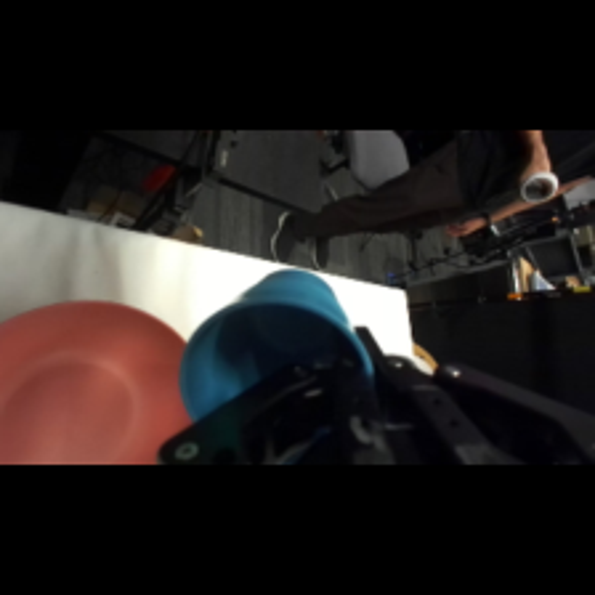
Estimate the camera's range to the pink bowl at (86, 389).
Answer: 0.259 m
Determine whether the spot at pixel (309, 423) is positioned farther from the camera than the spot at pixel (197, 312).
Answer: no
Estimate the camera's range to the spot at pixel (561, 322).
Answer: 1.139 m
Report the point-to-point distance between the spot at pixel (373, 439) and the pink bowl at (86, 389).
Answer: 0.265 m
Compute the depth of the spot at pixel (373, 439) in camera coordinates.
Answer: 0.077 m
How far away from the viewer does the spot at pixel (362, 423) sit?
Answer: 0.082 m
